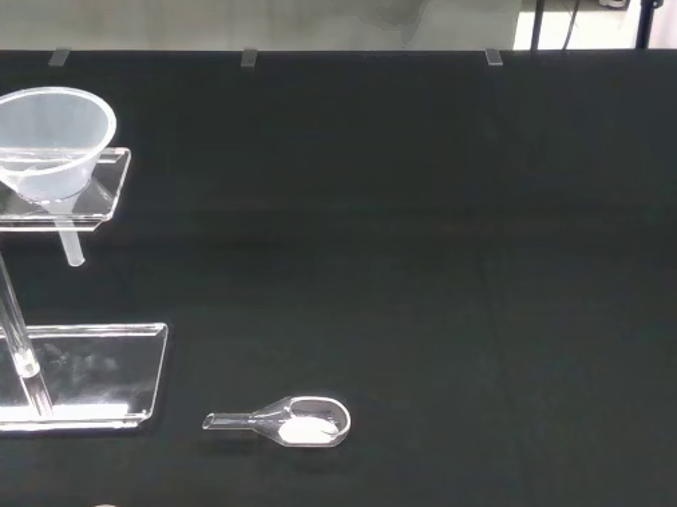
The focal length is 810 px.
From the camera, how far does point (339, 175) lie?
846 millimetres

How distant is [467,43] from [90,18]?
0.55 meters

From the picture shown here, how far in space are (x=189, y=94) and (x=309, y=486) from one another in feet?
1.81

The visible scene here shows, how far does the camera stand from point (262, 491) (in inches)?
22.30

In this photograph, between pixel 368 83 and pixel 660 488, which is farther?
pixel 368 83

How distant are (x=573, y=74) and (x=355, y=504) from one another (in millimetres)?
665

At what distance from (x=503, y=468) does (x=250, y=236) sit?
1.062 feet

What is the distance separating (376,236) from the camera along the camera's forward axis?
77.5 centimetres

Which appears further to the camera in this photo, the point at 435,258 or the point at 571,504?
the point at 435,258

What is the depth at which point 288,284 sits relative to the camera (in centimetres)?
72.3

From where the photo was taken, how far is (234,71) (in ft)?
3.31

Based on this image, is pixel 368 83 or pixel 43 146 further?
pixel 368 83

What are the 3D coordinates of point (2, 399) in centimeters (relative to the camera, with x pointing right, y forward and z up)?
(-25.1, 62.3, -10.9)

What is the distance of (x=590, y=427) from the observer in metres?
0.61

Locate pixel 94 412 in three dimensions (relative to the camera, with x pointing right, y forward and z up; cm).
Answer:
(-18.1, 61.4, -11.8)

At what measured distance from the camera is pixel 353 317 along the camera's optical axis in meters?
0.69

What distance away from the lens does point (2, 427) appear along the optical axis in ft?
1.98

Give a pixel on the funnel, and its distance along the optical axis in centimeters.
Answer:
(38,145), 53.6 centimeters
